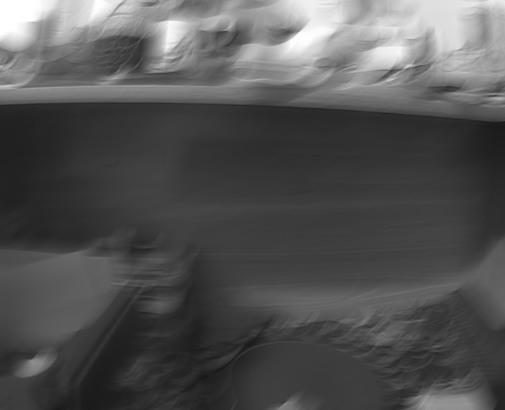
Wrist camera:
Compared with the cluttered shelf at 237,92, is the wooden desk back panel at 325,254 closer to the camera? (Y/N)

N

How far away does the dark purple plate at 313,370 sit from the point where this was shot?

~410 mm

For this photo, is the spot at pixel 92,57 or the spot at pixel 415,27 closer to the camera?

The spot at pixel 92,57

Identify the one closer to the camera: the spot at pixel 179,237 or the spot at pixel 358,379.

The spot at pixel 358,379

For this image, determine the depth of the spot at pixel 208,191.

~516 mm

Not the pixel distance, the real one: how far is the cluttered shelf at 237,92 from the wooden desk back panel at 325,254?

~337 mm

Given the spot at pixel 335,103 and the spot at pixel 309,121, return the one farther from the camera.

The spot at pixel 309,121

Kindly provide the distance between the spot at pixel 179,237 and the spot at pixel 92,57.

~285 mm

